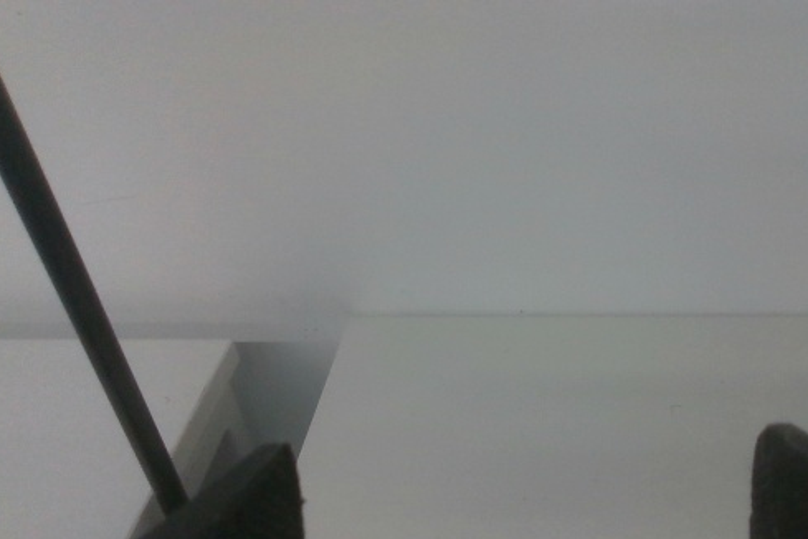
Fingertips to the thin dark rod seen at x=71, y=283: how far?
11.4 inches.
